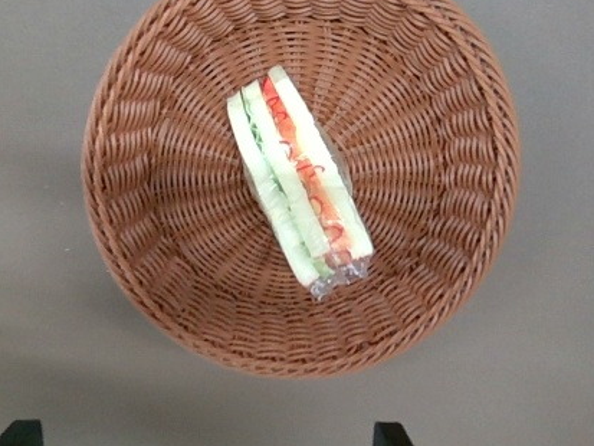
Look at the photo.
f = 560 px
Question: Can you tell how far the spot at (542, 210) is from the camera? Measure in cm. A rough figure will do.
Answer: approximately 45 centimeters

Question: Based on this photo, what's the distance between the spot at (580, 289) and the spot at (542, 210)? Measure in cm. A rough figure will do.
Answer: approximately 8 centimeters

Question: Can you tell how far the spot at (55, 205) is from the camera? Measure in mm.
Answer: approximately 428 millimeters

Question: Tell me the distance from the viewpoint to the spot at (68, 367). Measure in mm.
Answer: approximately 465 millimeters

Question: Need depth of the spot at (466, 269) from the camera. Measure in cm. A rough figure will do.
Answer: approximately 40 centimeters

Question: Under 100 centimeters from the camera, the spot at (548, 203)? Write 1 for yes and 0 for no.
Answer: 1

